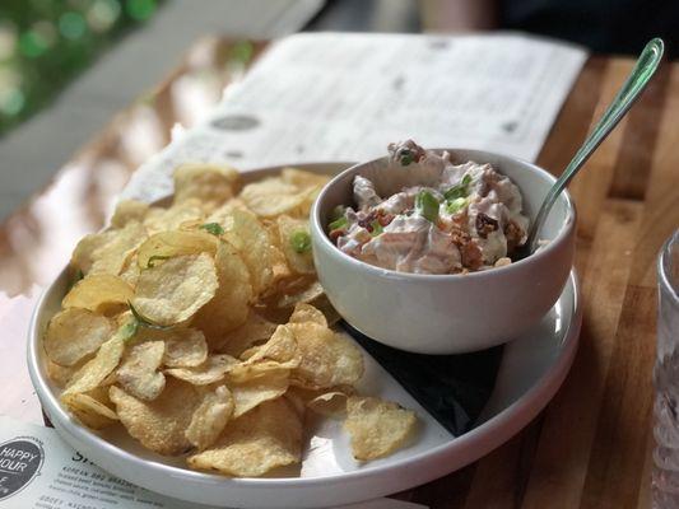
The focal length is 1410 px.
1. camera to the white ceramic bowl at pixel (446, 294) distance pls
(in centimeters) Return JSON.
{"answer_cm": 59.7}
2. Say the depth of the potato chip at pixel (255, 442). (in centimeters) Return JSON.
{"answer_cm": 59.4}
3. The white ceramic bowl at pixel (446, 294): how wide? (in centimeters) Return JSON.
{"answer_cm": 10.8}
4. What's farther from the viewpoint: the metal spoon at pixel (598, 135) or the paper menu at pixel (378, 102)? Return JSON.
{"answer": "paper menu"}
